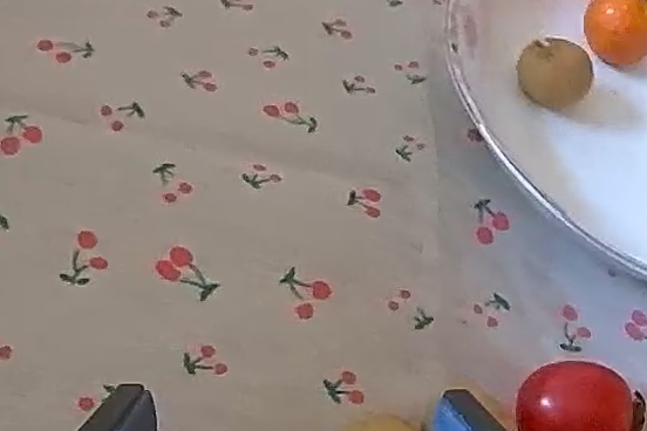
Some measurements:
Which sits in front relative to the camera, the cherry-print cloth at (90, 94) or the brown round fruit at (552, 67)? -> the cherry-print cloth
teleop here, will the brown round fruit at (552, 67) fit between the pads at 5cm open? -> yes
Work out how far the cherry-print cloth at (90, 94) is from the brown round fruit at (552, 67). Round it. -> approx. 17cm
